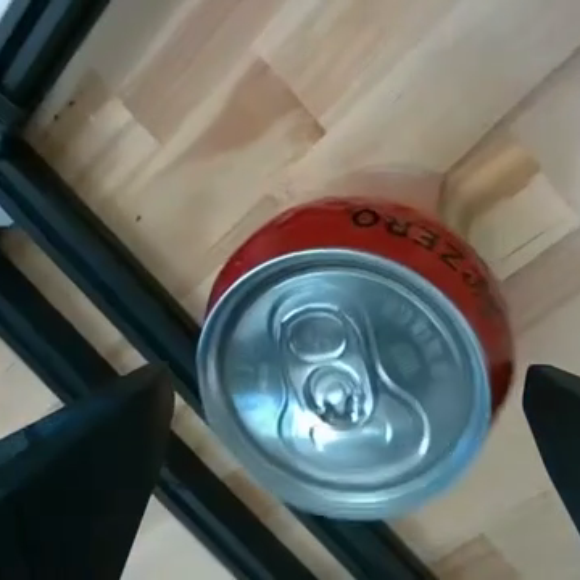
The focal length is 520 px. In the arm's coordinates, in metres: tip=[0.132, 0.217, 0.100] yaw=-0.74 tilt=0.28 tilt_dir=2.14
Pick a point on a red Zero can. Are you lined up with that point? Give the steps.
Red Zero can: at (345, 387)
Going straight down, the gripper lands at: (350, 385)
Offset right in the picture ≈ 0.003 m
Offset up in the picture ≈ 0.009 m
Picture right, in the arm's axes = (cos(yaw), sin(yaw)) = (cos(-0.74), sin(-0.74)) = (0.738, -0.674)
Picture up, in the arm's axes = (-sin(yaw), cos(yaw)) = (0.674, 0.738)
Move = offset right · picture right + offset up · picture up = 0.003 · (0.738, -0.674) + 0.009 · (0.674, 0.738) = (0.008, 0.005) m
Goal = tip + move = (0.132, 0.217) + (0.008, 0.005) = (0.140, 0.222) m
Distance to move = √(0.008² + 0.005²) = 0.009 m
Lined up (within 0.02 m)? 0.009 < 0.02, so yes
